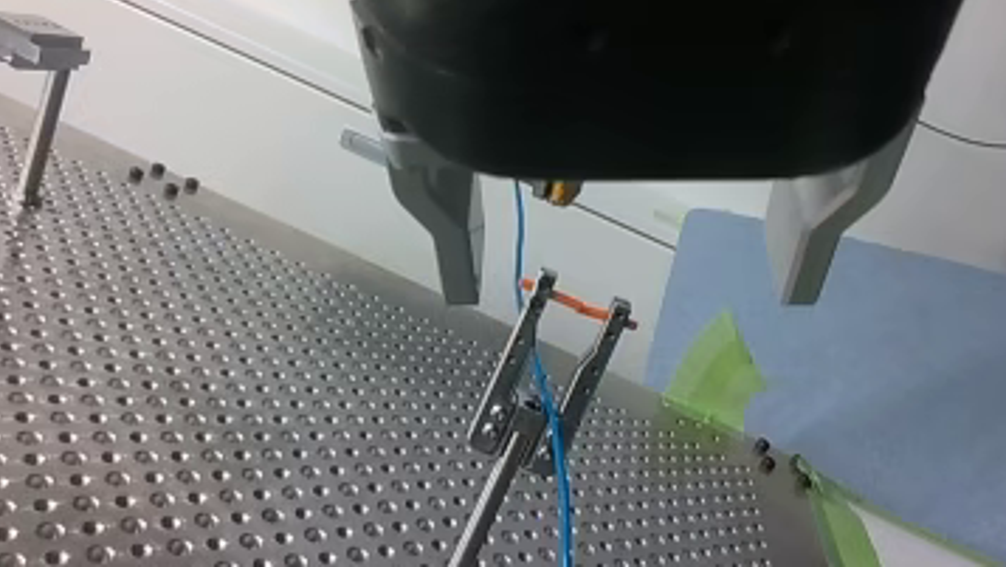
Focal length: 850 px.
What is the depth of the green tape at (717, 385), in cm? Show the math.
Real size ≈ 7.0 cm
Edges: (689, 353), (762, 391)
Size in pixels = sqrt((762 - 689)^2 + (391 - 353)^2) = 82 px
Distance = focal length * real size / size in pixels = 850 * 7.0 / 82 = 72.6 cm
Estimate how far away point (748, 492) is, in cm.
59.1
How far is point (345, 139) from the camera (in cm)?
112.7
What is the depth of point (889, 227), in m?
1.265
